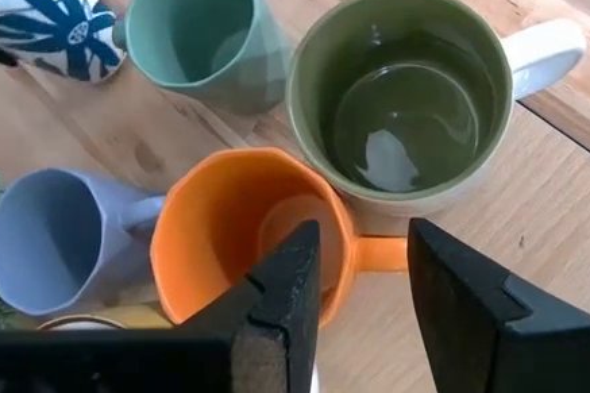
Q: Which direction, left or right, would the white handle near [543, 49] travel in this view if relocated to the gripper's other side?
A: left
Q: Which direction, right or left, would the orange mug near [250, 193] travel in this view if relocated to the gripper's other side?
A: right
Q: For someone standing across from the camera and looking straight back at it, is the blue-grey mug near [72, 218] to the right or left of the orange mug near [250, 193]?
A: right
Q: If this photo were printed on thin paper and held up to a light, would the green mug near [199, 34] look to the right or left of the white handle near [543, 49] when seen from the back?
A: right
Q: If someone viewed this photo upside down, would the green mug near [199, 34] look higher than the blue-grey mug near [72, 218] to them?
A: no
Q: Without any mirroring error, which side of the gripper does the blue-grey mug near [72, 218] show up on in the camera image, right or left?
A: left
